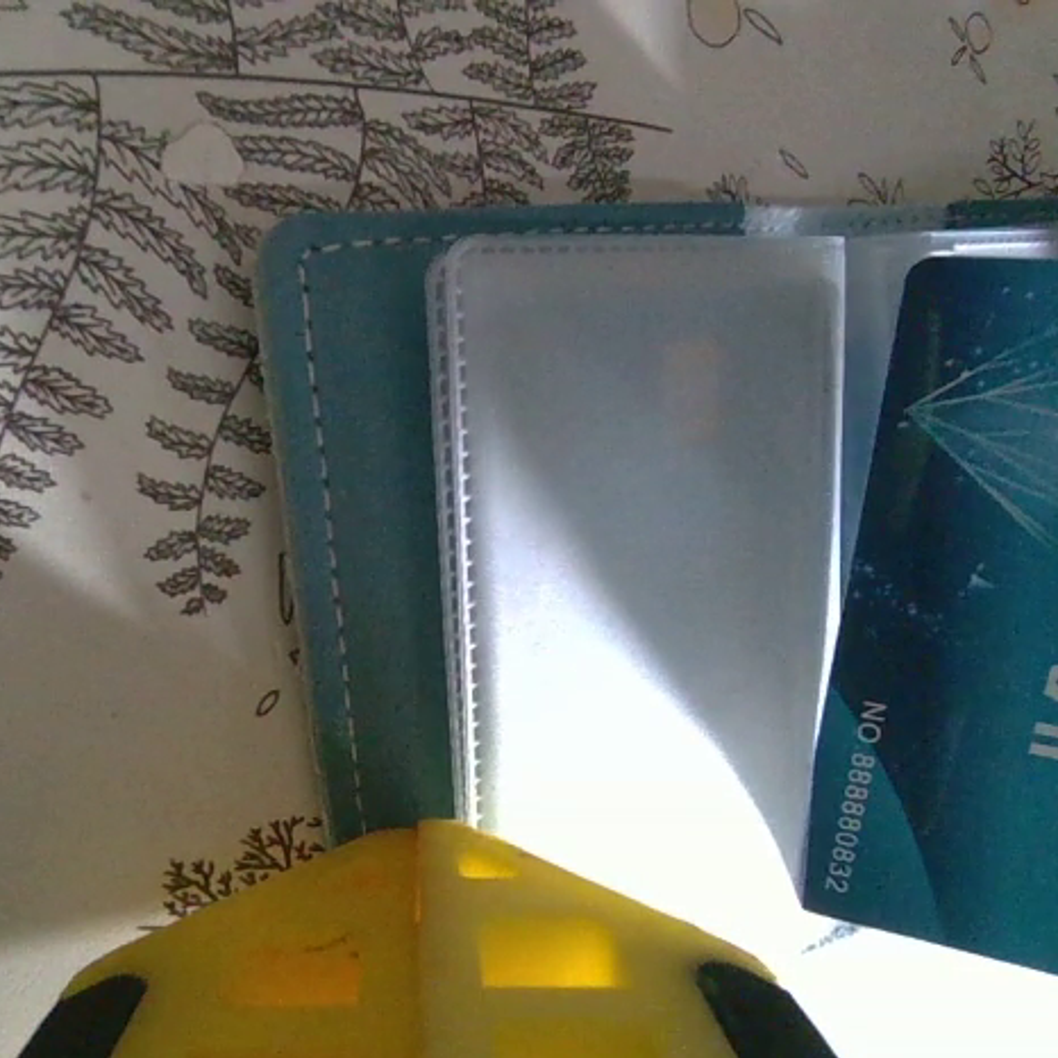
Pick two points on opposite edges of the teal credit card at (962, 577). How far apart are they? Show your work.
Actual span ≈ 8.2 cm
Opposite edges: (962, 259), (962, 947)
Apparent span = 947 − 259 = 688 px
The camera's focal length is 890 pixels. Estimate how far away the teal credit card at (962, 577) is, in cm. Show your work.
Depth = focal length × actual span ÷ apparent span = 890 × 8.2 ÷ 688 = 10.6 cm
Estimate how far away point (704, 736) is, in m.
0.105
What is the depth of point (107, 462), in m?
0.081
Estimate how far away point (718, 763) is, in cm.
10.6
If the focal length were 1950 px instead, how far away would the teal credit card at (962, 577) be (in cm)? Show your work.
Depth = focal length × actual span ÷ apparent span = 1950 × 8.2 ÷ 688 = 23.2 cm
